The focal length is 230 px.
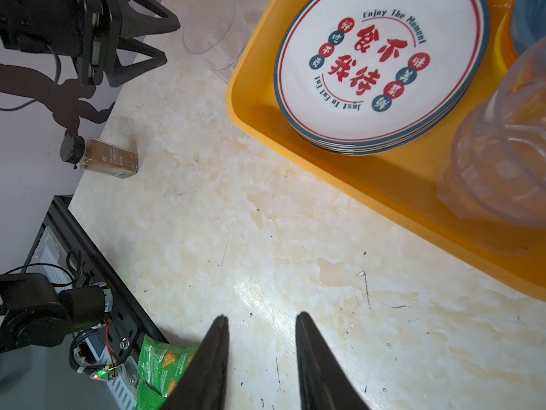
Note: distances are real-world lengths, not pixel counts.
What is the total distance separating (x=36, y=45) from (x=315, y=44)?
0.283 metres

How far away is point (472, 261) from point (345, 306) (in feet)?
0.421

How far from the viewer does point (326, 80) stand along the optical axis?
0.269 meters

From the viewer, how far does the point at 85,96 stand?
0.494m

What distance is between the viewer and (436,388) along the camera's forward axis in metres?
0.222

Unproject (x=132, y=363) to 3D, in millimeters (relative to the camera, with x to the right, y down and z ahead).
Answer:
(-222, 232, 359)

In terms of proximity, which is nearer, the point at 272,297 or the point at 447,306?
the point at 447,306

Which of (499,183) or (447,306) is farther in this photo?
(447,306)

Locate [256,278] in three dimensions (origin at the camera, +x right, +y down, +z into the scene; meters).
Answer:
(-0.023, 0.089, 0.303)

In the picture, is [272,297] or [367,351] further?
[272,297]

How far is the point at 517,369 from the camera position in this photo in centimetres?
20.4

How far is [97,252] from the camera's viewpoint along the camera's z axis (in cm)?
44.1

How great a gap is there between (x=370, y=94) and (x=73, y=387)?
0.644 m

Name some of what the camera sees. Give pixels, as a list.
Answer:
- clear cup [523,156]

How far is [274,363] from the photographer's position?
281mm

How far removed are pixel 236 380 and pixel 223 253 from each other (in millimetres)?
149

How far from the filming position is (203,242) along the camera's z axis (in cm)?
34.3

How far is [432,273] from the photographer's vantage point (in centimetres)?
23.3
